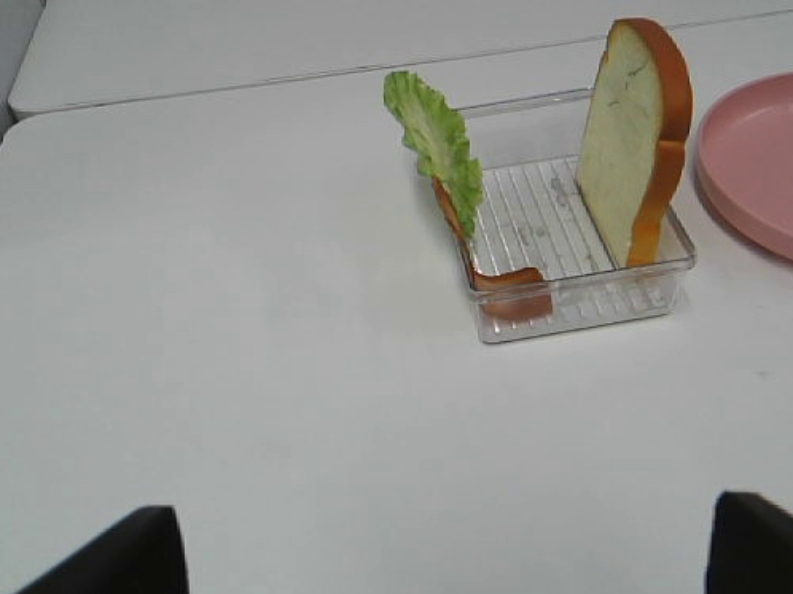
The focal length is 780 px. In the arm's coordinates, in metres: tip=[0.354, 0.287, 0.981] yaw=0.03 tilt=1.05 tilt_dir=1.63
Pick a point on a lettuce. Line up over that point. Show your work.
Lettuce: pixel (435, 128)
Spot straight below the gripper: below the picture
Gap right in the picture ≈ -0.008 m
Gap up in the picture ≈ 0.388 m
Picture right, in the arm's axes = (cos(yaw), sin(yaw)) = (cos(0.03), sin(0.03)) = (1.000, 0.030)
Picture up, in the arm's axes = (-sin(yaw), cos(yaw)) = (-0.030, 1.000)
Move = gap right × picture right + gap up × picture up = -0.008 × (1.000, 0.030) + 0.388 × (-0.030, 1.000) = (-0.020, 0.388) m
New position = tip + move = (0.354, 0.287) + (-0.020, 0.388) = (0.334, 0.675) m
Distance to move = √((-0.020)² + 0.388²) = 0.389 m
Lined up before moving (within 0.02 m)? 0.389 ≥ 0.02, so no
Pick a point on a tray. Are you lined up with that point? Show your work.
Tray: pixel (534, 223)
Spot straight below the gripper: below the picture
Gap right in the picture ≈ 0.059 m
Gap up in the picture ≈ 0.362 m
Picture right, in the arm's axes = (cos(yaw), sin(yaw)) = (cos(0.03), sin(0.03)) = (1.000, 0.030)
Picture up, in the arm's axes = (-sin(yaw), cos(yaw)) = (-0.030, 1.000)
Move = gap right × picture right + gap up × picture up = 0.059 × (1.000, 0.030) + 0.362 × (-0.030, 1.000) = (0.048, 0.364) m
New position = tip + move = (0.354, 0.287) + (0.048, 0.364) = (0.402, 0.651) m
Distance to move = √(0.048² + 0.364²) = 0.367 m
Lined up (within 0.02 m)? 0.367 ≥ 0.02, so no
